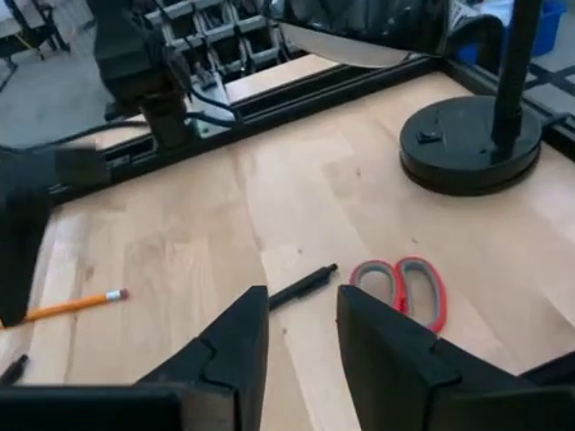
The approach depth from the fingertips to the red-handled scissors is about 20.8 cm.
Measured along the approach axis, the fingertips are short of the orange pencil by 25.8 cm.
Horizontally, the red-handled scissors is offset from the gripper to the right.
I need to move sideways to line up with the orange pencil, and the move is 17.2 cm left.
